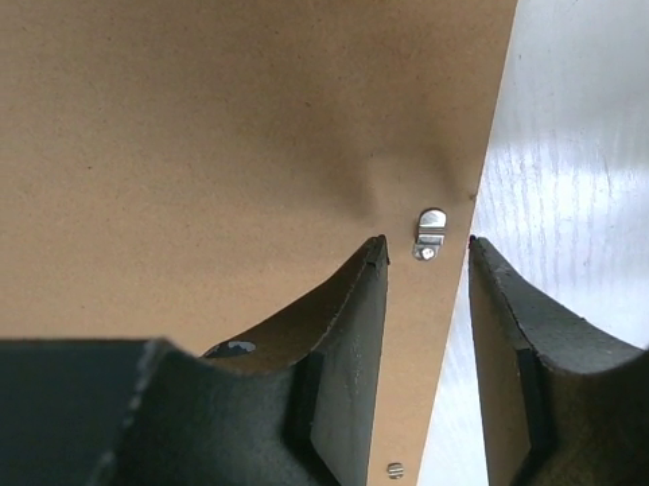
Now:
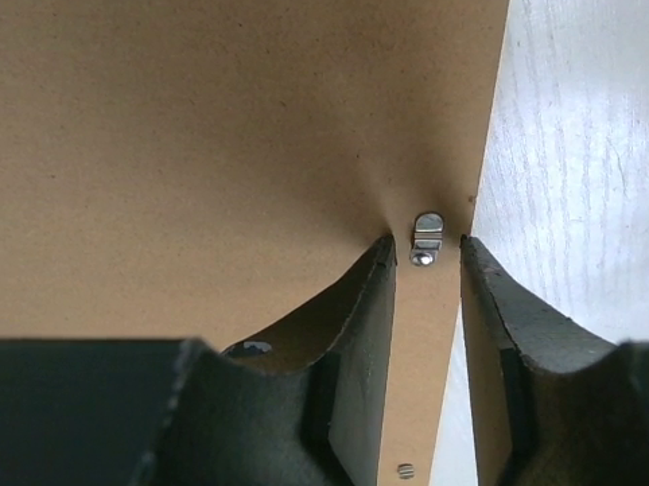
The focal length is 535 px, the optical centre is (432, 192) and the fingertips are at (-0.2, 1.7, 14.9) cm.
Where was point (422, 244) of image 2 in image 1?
[425, 239]
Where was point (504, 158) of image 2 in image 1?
[503, 159]
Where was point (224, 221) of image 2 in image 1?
[243, 213]
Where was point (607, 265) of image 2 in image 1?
[593, 263]
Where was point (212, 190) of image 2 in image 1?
[233, 184]
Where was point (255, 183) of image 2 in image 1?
[273, 179]
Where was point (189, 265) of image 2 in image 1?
[204, 257]
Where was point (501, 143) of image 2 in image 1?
[501, 146]
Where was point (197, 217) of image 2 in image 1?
[219, 209]
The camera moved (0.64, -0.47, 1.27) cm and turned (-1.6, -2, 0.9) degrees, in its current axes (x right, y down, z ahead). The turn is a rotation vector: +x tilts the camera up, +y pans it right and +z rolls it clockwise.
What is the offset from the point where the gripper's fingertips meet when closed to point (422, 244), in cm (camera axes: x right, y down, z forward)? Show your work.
Match in image 1: (425, 239)
Lens distortion: small
Without the rotation = (425, 239) rotated by (1.6, 2, -0.9) degrees = (444, 224)
Shift in x = 444 − 422 = 22 px
Pixels from centre = 444 − 432 = 12 px
Depth = (focal length × move right − pixels from centre × move ahead) ÷ shift = (535 × 0.64 − 12 × 1.27) ÷ 22 = (342.4 − 15.24) ÷ 22 = 327.16 ÷ 22 = 14.9 cm
Right of the camera = (x − centre x) × depth ÷ focal length = (422 − 432) × 14.9 ÷ 535 = -0.3 cm
Down from the camera = (y − centre y) × depth ÷ focal length = (244 − 192) × 14.9 ÷ 535 = 1.4 cm
From the fingertips = (right, down, depth) − fingertips = (-0.3, 1.4, 14.9) − (-0.2, 1.7, 14.9) = (-0.1, -0.3, 0.0) cm
Between the fingers? yes
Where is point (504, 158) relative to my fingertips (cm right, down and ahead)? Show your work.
Match in image 1: (503, 159)
Lens distortion: small
Without the rotation = (503, 159) rotated by (1.6, 2, -0.9) degrees = (522, 142)
Shift in x = 522 − 504 = 18 px
Pixels from centre = 522 − 432 = 90 px
Depth = (focal length × move right − pixels from centre × move ahead) ÷ shift = (535 × 0.64 − 90 × 1.27) ÷ 18 = (342.4 − 114.3) ÷ 18 = 228.1 ÷ 18 = 12.7 cm
Right of the camera = (x − centre x) × depth ÷ focal length = (504 − 432) × 12.7 ÷ 535 = 1.7 cm
Down from the camera = (y − centre y) × depth ÷ focal length = (158 − 192) × 12.7 ÷ 535 = -0.8 cm
From the fingertips = (right, down, depth) − fingertips = (1.7, -0.8, 12.7) − (-0.2, 1.7, 14.9) = (1.9, -2.5, -2.2) cm
Between the fingers? no
